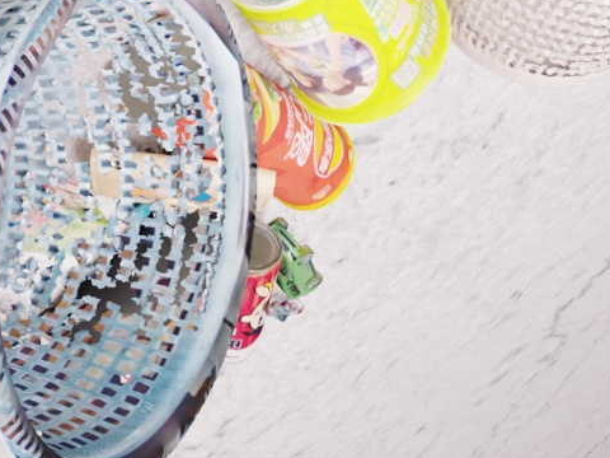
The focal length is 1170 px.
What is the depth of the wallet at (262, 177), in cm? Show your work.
Edge pixels: (91, 167), (274, 191)
True size ~ 11.9 cm
Apparent size = sqrt((274 - 91)**2 + (191 - 167)**2) = 185 px
Distance from the camera = focal length * true size / apparent size = 1170 * 11.9 / 185 = 75.3 cm
